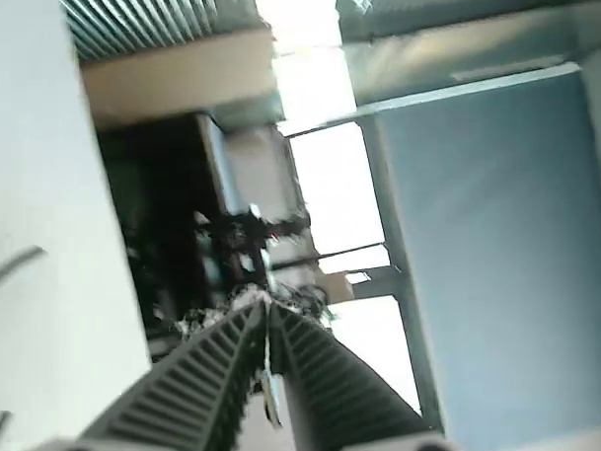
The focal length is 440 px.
What's the camera's distance to point (593, 157)? Tell me briefly.
Estimated at 1.81 meters.

Distance of point (467, 287) from camera < 4 meters?
Yes.

Can you measure point (488, 103) to point (402, 141)? Tell me briefly.
Looks like 0.37 meters.

Checking: how far is point (402, 141) from my camera right now? Tell me briefly.
1.83 meters from the camera.

In terms of depth, which comes first from the camera: point (488, 103) or point (164, 439)? Answer in a sentence.
Point (164, 439) is closer.

Taking depth into account, what's the distance between point (411, 146) and point (467, 287)? Tell me briefly.
0.62 meters

How far does point (600, 381) lie from the point of view of this shot? Tell me briefly.
1.87 meters.

Find the distance between point (411, 146) and the camera. Answer in a sentence.
I'd say 1.83 meters.

